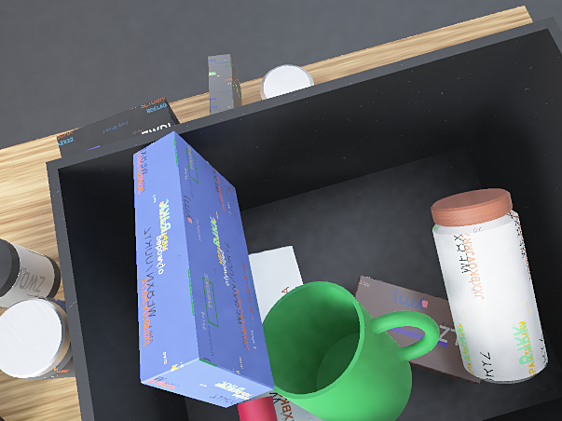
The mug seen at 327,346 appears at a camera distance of 0.411 metres.
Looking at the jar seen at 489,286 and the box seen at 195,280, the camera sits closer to the box.
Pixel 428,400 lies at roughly 0.499 metres from the camera.
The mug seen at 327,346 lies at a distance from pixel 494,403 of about 0.211 metres.
